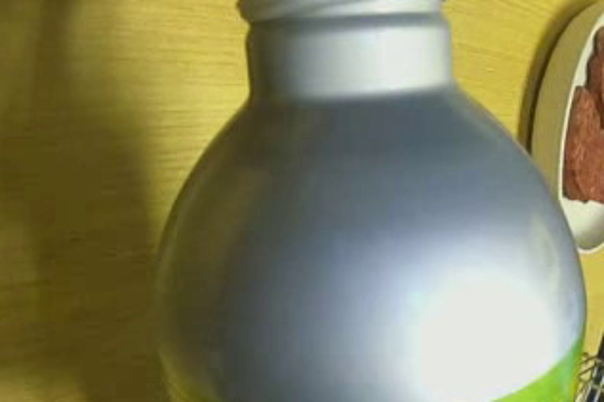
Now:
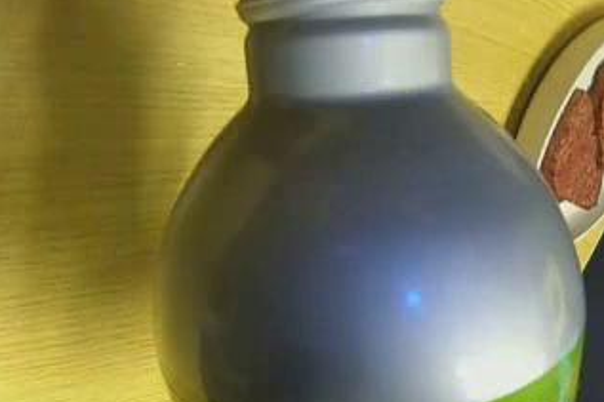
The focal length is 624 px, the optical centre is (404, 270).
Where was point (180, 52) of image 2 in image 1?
[192, 103]
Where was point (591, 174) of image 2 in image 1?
out of view
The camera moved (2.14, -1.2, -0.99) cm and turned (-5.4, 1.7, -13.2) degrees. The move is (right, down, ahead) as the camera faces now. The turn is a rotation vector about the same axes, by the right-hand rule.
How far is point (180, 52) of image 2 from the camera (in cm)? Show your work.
Match in image 1: (192, 103)
Lens distortion: too large to triangulate
Depth by eye ~ 21.5 cm
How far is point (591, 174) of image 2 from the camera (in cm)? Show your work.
Match in image 1: out of view, so can't triangulate
Depth by eye ~ 48.1 cm
